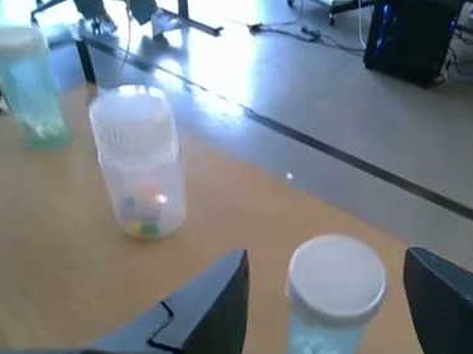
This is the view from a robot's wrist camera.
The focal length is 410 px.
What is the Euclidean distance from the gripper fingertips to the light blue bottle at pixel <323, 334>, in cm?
2.0
